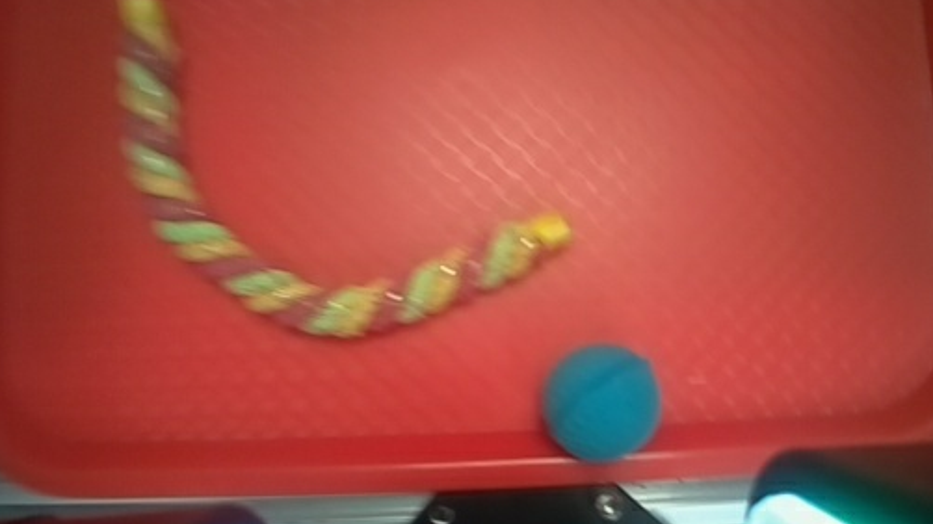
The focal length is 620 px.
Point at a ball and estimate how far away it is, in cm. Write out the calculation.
Location: (603, 402)
Edges: (543, 404), (660, 404)
Apparent size = 660 − 543 = 117 px
True size ≈ 3.8 cm
Depth = focal length × true size ÷ apparent size = 620 × 3.8 ÷ 117 = 20.1 cm
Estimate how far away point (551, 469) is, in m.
0.209
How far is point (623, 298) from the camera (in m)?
0.232
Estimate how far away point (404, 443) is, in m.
0.223
